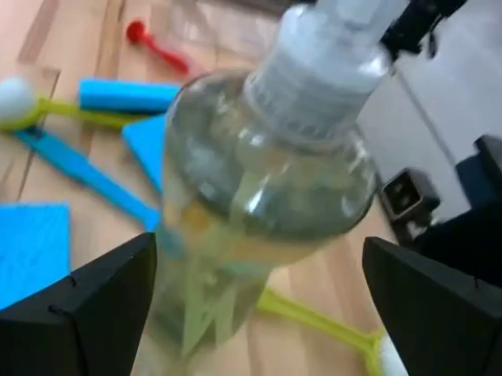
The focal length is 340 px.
If the left and right halves of the photo were swapped, would the blue sponge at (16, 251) end up in the left half?
no
Would the right arm have the shorter reach to the blue sponge, if arms stood at the photo's left and right edges?
no
